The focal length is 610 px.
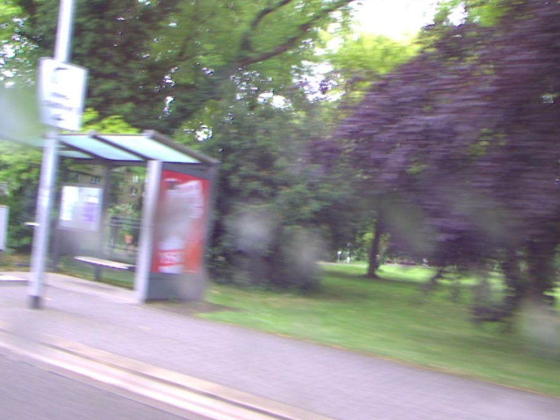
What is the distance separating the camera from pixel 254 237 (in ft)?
49.0

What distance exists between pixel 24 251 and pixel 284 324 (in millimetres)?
9095

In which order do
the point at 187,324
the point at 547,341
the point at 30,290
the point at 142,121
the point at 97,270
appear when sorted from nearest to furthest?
1. the point at 187,324
2. the point at 30,290
3. the point at 547,341
4. the point at 97,270
5. the point at 142,121

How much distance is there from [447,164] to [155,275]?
17.7 feet

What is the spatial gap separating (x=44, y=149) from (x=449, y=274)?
873 centimetres

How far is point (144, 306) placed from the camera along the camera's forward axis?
1030cm

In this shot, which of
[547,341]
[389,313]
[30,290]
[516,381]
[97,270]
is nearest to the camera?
[516,381]

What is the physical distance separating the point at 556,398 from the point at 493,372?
3.72 ft

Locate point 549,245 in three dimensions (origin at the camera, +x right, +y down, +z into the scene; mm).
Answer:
(4046, 517, 8869)

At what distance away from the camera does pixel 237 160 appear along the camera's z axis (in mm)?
15138

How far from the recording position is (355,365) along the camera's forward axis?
7248mm

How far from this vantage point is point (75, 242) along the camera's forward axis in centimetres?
1601

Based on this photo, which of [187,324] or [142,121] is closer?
[187,324]

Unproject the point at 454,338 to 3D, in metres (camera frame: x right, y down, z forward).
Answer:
(3.16, 2.24, 10.76)

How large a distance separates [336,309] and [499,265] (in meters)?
4.27

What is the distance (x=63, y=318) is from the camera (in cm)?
860

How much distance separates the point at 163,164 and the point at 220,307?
3.11m

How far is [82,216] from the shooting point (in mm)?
14426

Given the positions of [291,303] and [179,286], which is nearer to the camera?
[179,286]

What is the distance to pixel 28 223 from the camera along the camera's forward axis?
15488mm

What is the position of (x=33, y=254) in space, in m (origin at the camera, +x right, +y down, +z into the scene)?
(-6.12, 1.10, 15.82)

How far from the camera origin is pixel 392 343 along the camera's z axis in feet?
29.3

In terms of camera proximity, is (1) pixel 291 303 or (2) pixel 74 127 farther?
(1) pixel 291 303
